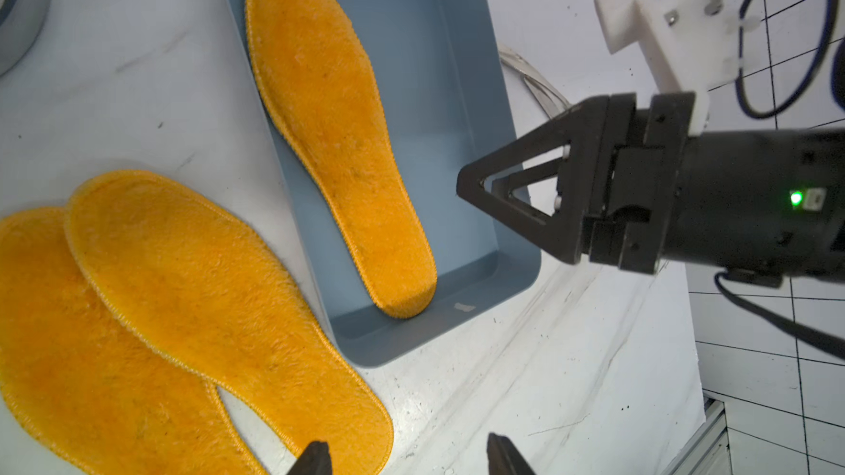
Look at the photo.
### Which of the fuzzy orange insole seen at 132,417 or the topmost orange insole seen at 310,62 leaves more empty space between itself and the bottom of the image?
the topmost orange insole

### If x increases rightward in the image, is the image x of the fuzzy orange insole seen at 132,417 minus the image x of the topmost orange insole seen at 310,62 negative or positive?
negative

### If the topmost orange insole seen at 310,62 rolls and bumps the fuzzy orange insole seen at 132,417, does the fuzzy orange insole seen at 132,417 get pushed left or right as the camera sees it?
left

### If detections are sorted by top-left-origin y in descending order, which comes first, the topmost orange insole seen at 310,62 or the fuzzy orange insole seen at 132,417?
the fuzzy orange insole

